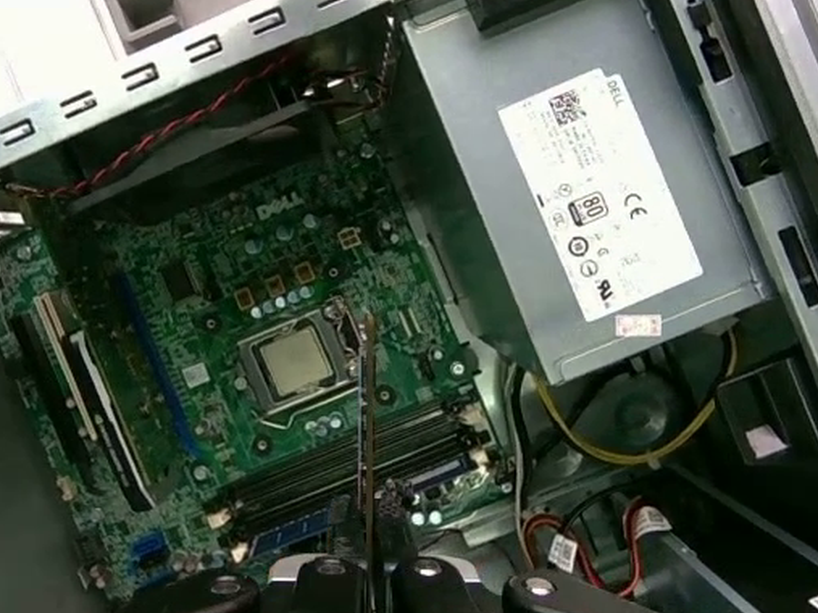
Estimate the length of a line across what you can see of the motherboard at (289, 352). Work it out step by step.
Actual size ≈ 24.3 cm
Edge pixels: (33, 424), (443, 309)
Apparent size = √((443 - 33)² + (424 - 309)²) = 426 px
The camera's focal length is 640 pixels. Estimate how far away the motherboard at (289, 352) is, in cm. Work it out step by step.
Depth = focal length × actual size / apparent size = 640 × 24.3 / 426 = 36.5 cm
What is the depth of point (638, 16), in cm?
21.1
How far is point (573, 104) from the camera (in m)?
0.213
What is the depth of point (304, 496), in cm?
35.7
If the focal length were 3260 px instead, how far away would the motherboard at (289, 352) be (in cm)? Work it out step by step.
Depth = focal length × actual size / apparent size = 3260 × 24.3 / 426 = 186.0 cm
